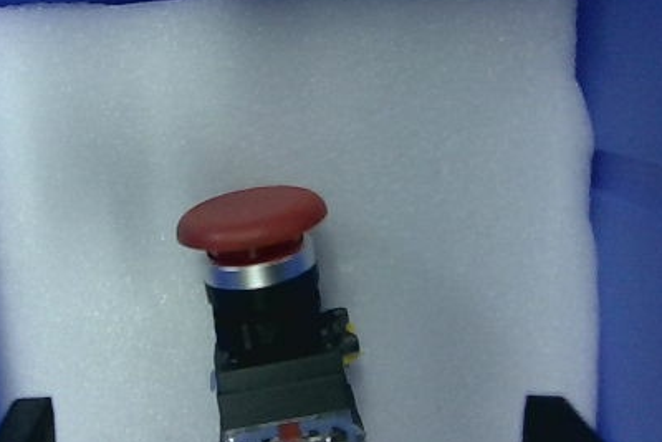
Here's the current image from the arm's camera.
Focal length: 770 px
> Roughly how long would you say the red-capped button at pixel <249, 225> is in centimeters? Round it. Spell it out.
four centimetres
